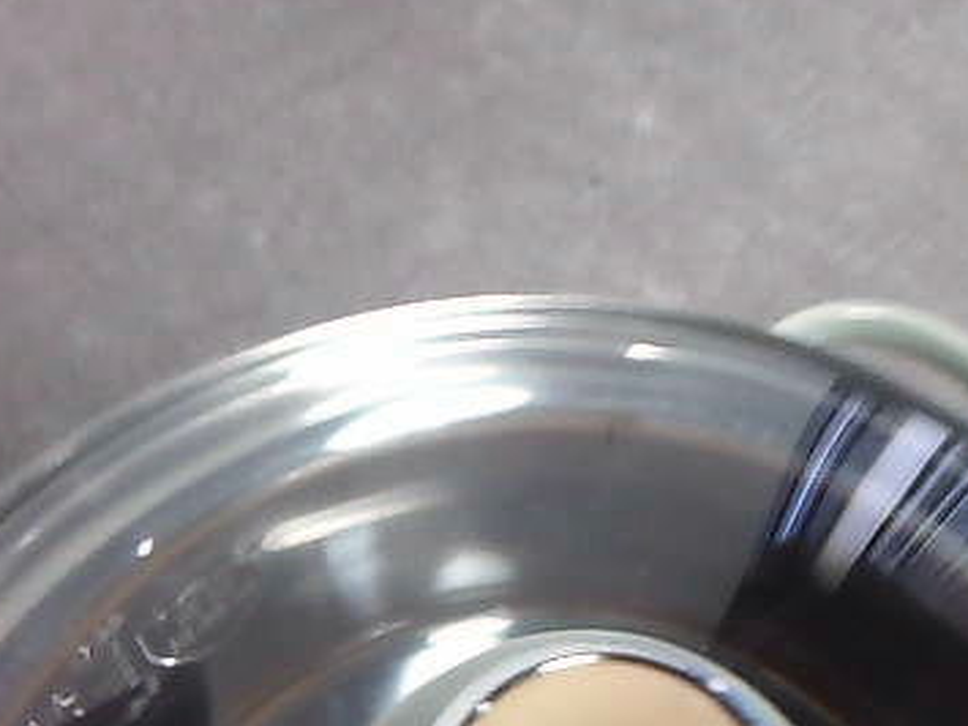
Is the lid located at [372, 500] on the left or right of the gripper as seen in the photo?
left

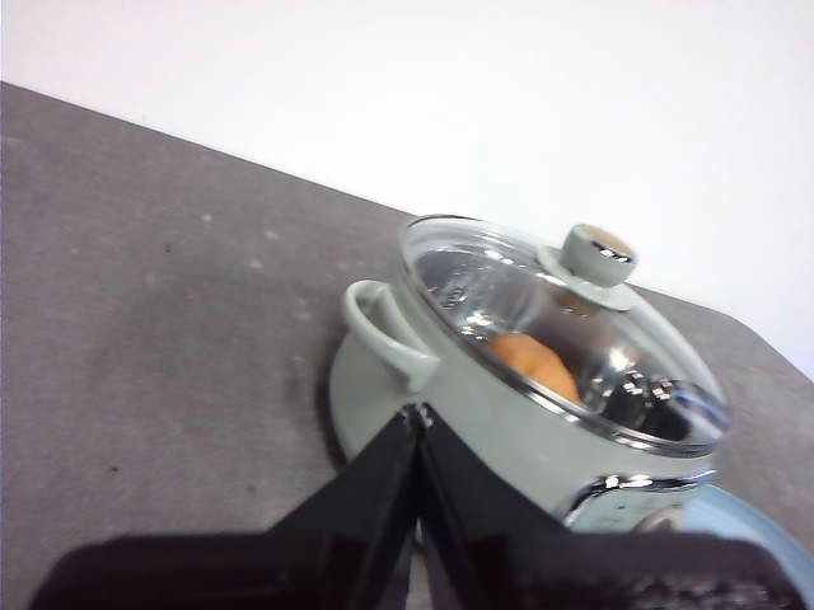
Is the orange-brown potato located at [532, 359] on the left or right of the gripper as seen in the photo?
right

